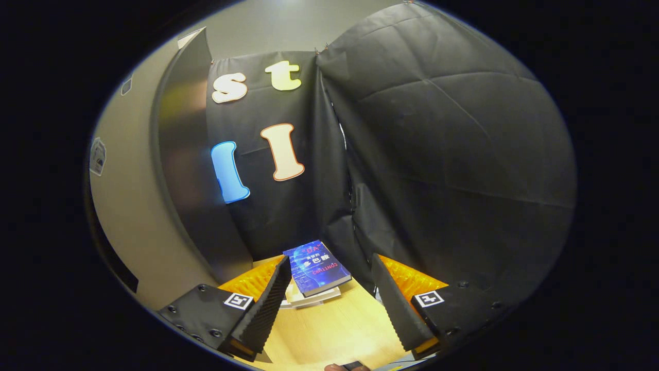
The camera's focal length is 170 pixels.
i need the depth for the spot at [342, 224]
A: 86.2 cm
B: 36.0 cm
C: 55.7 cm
A
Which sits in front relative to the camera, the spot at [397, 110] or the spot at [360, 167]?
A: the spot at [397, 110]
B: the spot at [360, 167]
A
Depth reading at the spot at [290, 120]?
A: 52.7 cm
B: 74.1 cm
B
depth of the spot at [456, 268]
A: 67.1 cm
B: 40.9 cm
B
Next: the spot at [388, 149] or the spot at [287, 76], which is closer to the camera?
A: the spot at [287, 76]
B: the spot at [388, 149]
B
